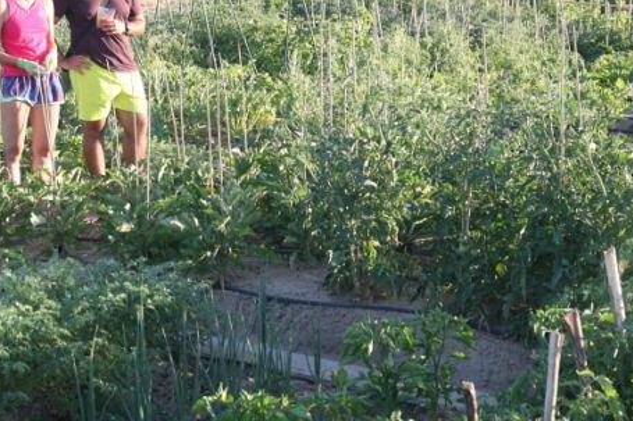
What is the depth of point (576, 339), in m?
2.201
